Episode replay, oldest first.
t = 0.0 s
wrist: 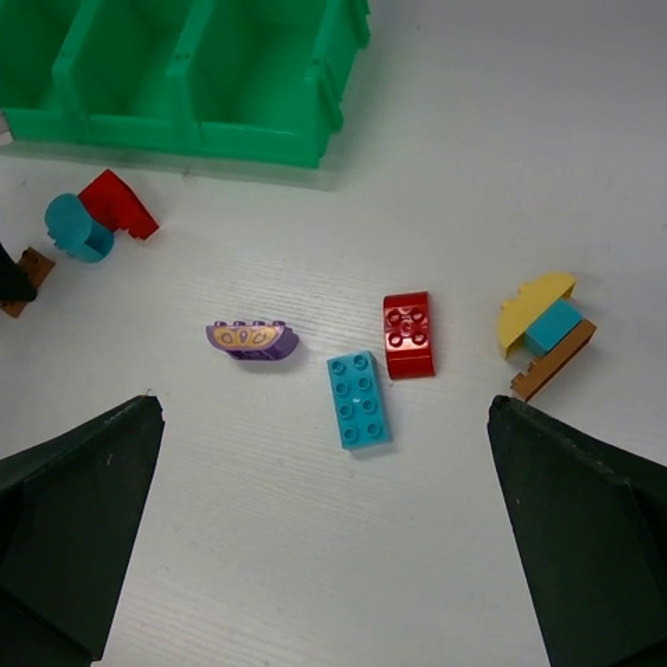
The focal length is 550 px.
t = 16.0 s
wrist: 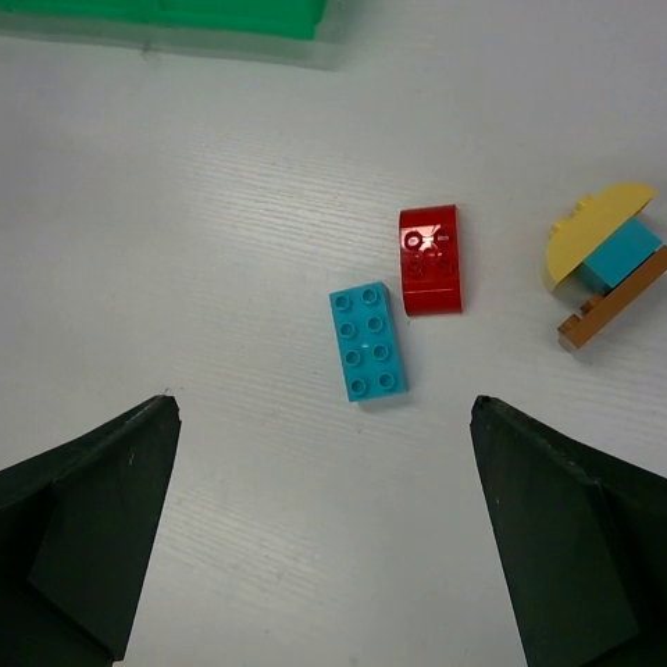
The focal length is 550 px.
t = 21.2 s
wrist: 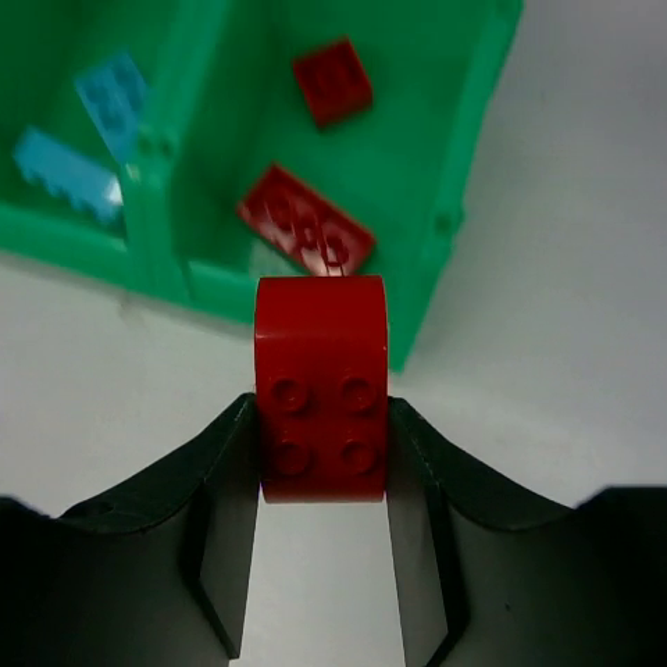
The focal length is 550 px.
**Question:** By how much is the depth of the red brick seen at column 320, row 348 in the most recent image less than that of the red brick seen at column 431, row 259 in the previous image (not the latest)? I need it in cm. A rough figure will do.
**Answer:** 17 cm.

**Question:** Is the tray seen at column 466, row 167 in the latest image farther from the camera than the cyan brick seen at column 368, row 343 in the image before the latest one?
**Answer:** Nope.

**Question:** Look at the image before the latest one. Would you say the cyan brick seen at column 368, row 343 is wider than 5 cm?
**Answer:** Nope.

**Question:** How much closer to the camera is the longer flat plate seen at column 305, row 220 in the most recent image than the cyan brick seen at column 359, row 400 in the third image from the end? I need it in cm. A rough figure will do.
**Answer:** 11 cm.

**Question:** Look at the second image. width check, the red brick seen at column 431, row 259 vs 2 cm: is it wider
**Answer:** Yep.

